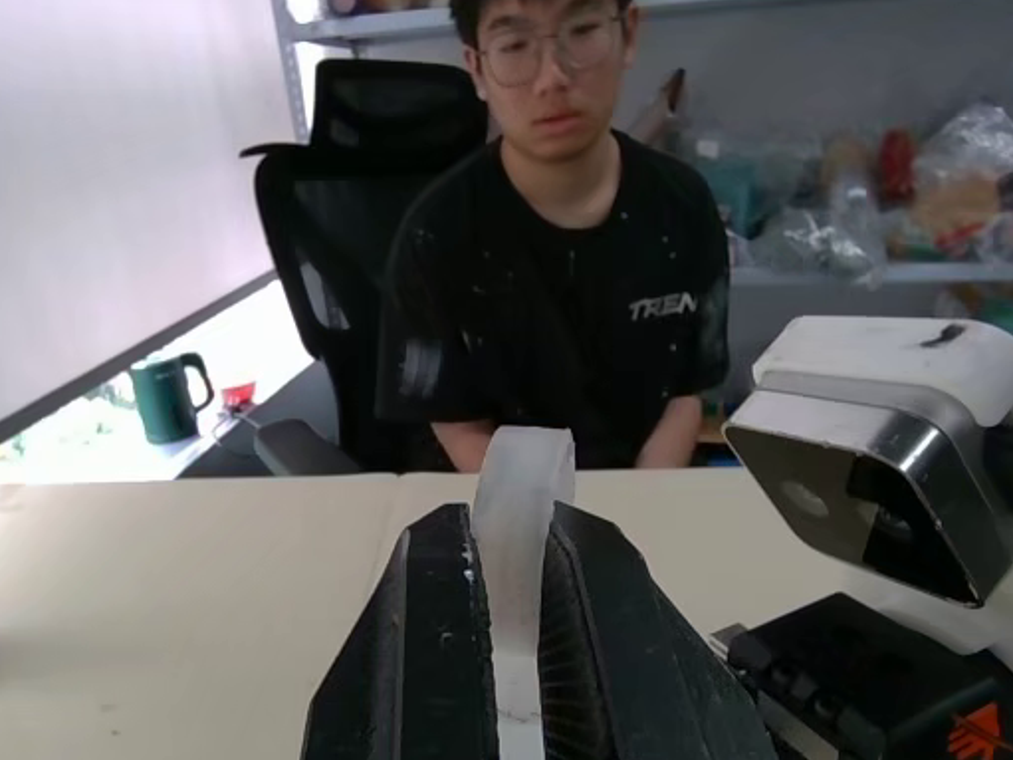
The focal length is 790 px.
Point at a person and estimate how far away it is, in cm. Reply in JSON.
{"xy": [571, 268], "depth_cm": 90.5}
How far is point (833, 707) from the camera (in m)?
0.133
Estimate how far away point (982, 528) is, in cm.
12.2
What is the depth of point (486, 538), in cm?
9.7
